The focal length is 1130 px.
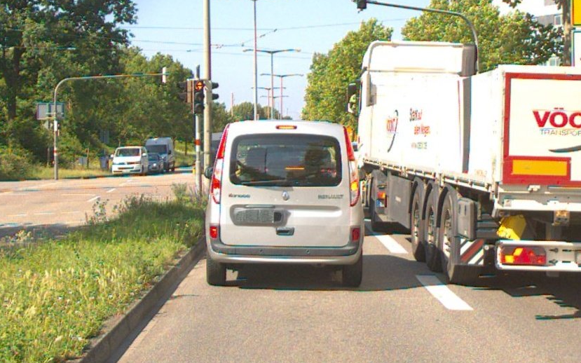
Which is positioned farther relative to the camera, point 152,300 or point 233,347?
point 152,300

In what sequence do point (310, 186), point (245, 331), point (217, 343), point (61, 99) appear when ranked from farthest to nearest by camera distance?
point (61, 99) → point (310, 186) → point (245, 331) → point (217, 343)

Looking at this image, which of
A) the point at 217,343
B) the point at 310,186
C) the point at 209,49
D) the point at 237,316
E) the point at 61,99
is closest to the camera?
the point at 217,343

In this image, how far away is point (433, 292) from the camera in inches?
480

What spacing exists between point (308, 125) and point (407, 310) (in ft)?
8.02

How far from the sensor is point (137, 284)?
10.7 metres

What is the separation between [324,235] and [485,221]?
171 cm

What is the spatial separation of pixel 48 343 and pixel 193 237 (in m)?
8.97

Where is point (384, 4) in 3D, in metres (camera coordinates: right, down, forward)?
(2.67, -4.81, 32.08)

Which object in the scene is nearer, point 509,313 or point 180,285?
point 509,313

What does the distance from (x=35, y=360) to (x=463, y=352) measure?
10.8 feet

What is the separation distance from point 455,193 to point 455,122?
799 mm

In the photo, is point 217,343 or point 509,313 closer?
point 217,343

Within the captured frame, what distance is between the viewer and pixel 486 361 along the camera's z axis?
8.27 meters

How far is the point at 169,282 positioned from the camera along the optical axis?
12.2 meters

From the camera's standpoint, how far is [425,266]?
1471 centimetres

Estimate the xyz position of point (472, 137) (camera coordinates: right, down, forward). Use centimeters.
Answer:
(163, -38, 1019)

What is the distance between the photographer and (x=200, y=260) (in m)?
15.4

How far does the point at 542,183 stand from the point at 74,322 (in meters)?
4.38

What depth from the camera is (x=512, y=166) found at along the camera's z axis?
10.1 metres

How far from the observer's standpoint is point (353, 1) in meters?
31.6

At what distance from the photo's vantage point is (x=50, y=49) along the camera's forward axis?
2906 inches

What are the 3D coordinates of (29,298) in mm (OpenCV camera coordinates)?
(-2070, 884, 9021)
